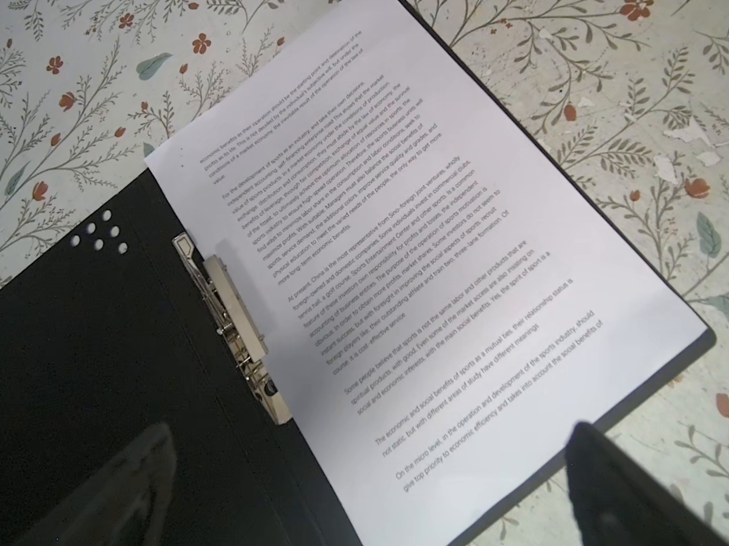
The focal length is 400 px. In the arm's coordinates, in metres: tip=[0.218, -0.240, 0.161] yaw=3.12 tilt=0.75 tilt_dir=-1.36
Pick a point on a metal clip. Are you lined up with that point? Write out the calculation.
Metal clip: at (230, 318)
Where the gripper would land if lowered vertically: (416, 380)
Gap right in the image: about -0.116 m
Gap up in the image: about 0.034 m
Image right, in the arm's axes = (cos(yaw), sin(yaw)) = (cos(3.12), sin(3.12)) = (-1.000, 0.022)
Image up, in the arm's axes = (-sin(yaw), cos(yaw)) = (-0.022, -1.000)
Move = gap right * image right + gap up * image up = -0.116 * (-1.000, 0.022) + 0.034 * (-0.022, -1.000) = (0.115, -0.037) m
Goal = tip + move = (0.218, -0.240) + (0.115, -0.037) = (0.333, -0.277) m
Length of the move = sqrt(0.115^2 + (-0.037)^2) = 0.121 m
Lined up (within 0.02 m)? 0.121 >= 0.02, so no
